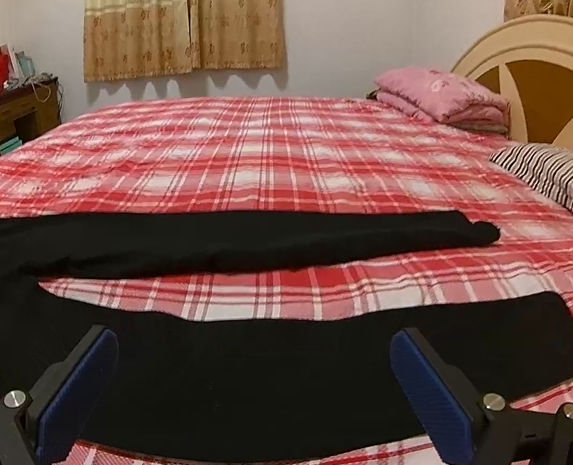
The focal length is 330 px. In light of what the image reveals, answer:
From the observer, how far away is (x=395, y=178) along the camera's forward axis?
62.7 cm

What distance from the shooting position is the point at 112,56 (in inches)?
78.62

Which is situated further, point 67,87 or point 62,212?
point 67,87

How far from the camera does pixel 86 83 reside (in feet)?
7.00

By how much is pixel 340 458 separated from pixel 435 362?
138mm

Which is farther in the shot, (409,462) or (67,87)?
(67,87)

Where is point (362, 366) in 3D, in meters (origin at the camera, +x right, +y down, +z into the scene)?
(0.061, 0.104, 0.237)

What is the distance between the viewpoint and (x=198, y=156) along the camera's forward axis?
0.70 m

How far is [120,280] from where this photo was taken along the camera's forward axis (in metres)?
0.34

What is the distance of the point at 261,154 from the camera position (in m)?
0.71

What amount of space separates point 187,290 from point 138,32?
7.935 feet

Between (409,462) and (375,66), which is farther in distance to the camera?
(375,66)

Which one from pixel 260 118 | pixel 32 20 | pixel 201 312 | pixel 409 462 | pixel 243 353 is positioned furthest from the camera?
pixel 32 20

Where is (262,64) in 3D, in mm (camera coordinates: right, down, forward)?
(-151, -1199, 2135)

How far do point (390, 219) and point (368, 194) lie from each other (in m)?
0.09

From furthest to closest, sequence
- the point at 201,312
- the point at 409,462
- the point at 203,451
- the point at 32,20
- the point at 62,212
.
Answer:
the point at 32,20, the point at 62,212, the point at 201,312, the point at 203,451, the point at 409,462

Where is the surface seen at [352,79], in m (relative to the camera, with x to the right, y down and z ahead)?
(0.512, -1.128, 2.231)

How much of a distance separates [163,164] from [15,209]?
0.33m

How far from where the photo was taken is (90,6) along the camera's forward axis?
176.1 cm

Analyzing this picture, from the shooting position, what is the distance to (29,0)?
5.373ft

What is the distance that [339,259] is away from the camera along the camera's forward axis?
38.3 cm

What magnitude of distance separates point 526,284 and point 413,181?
35.3cm

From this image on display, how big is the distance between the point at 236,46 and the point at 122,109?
3.712 feet
